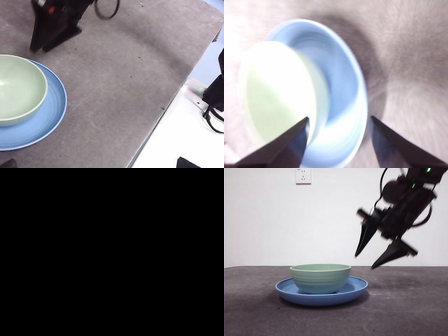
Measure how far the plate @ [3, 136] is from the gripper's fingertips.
Something like 28.3cm.

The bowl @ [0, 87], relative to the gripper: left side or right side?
Hmm, left.

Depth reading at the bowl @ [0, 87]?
41.2cm or so.

